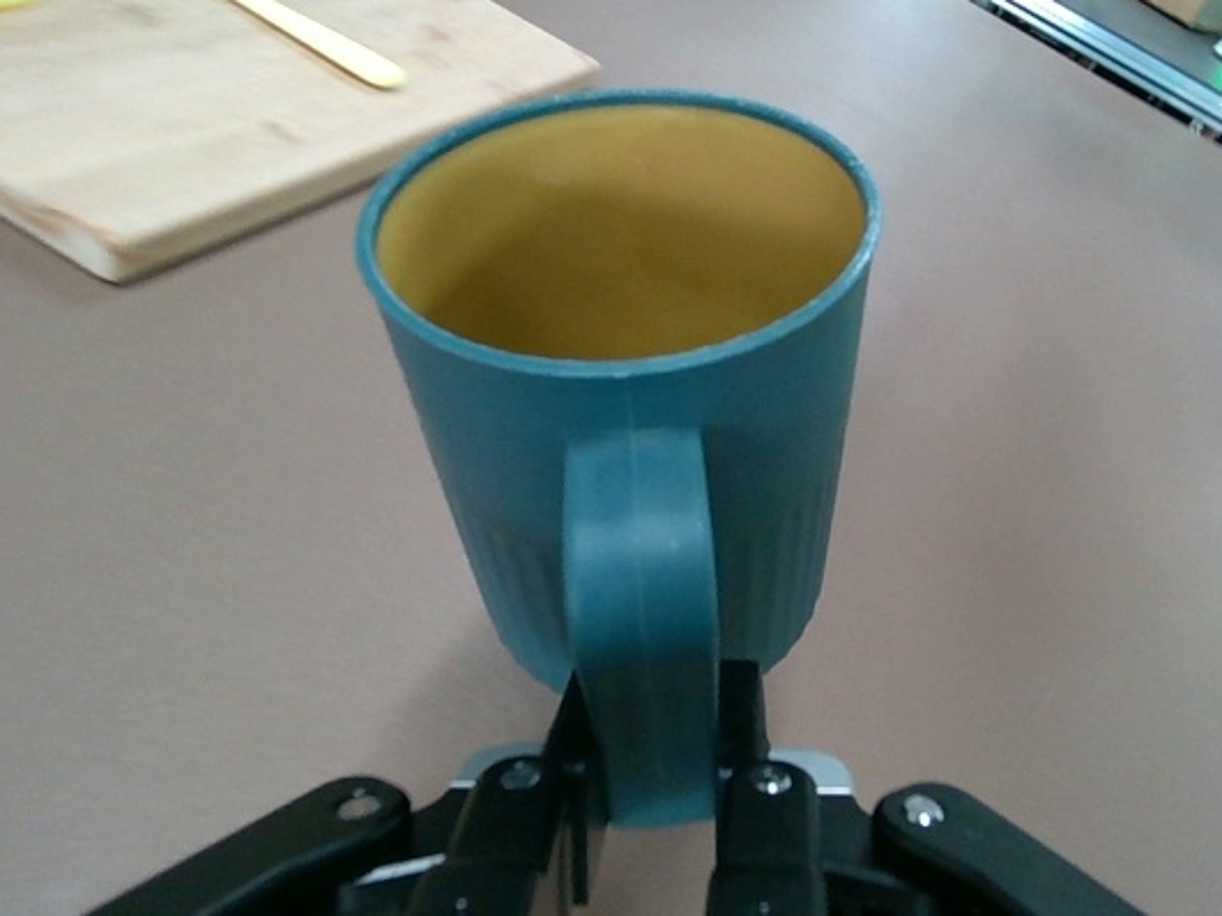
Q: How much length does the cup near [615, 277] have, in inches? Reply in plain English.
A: The longest side of the cup near [615, 277] is approximately 4.2 in.
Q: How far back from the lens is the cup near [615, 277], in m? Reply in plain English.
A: In camera coordinates, the cup near [615, 277] has a depth of 0.174 m.
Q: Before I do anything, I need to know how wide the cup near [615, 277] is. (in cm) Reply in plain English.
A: To fit around the cup near [615, 277], the fingers should spread 6.6 cm.
